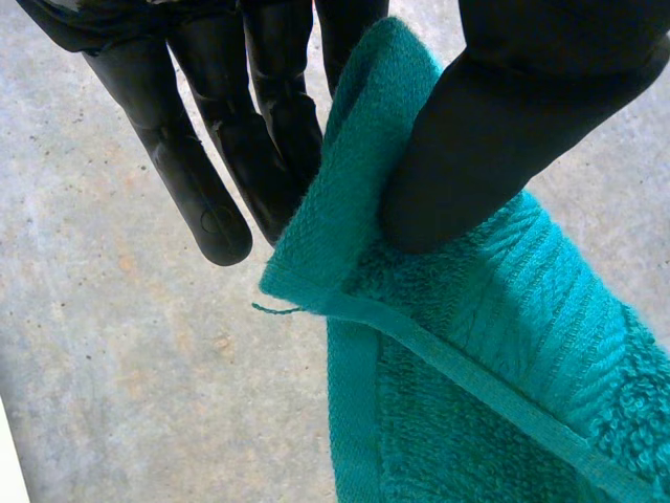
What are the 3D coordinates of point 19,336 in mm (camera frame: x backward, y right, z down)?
(-625, -486, 126)

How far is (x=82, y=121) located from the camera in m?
0.710

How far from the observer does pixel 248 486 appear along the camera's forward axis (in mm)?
636

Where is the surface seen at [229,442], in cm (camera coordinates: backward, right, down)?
(-64.4, -16.7, 29.6)

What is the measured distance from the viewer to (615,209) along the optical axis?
866mm

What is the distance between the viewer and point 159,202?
2.314 ft

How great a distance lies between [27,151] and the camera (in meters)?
0.684

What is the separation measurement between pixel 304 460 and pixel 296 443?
0.029 metres

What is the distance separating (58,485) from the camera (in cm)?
59.3

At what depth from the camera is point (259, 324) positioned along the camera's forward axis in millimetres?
691

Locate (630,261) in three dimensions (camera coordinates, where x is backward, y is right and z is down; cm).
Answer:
(-84.5, 61.1, 1.3)

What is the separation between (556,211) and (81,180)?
897 mm

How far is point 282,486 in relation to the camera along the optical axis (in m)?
0.644

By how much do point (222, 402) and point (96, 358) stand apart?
207 mm

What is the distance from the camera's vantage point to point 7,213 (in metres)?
0.659

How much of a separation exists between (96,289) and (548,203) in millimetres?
856

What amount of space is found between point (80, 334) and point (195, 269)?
7.86 inches

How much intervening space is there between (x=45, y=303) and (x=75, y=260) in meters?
0.079
